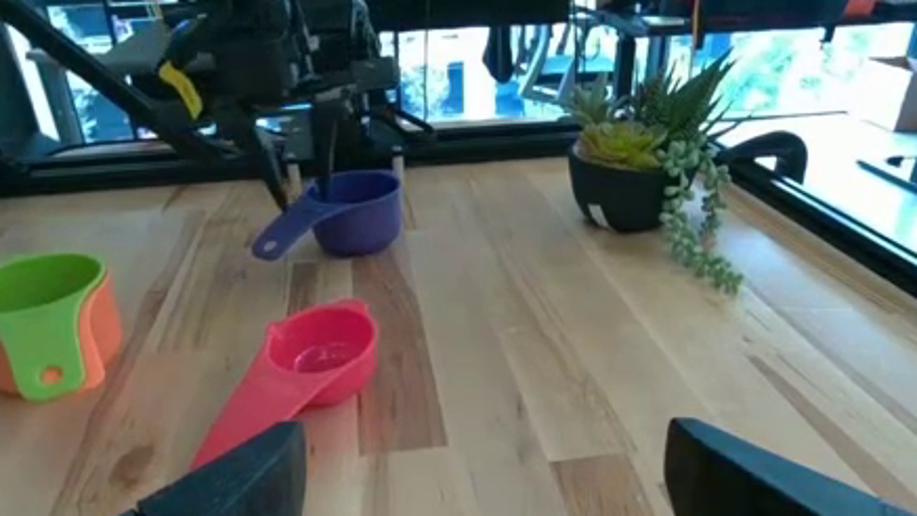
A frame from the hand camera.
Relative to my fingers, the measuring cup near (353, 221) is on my left.
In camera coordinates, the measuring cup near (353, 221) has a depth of 0.505m.
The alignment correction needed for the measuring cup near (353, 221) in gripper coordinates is 0.067m left and 0.045m down.
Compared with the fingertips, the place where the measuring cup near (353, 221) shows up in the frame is higher.
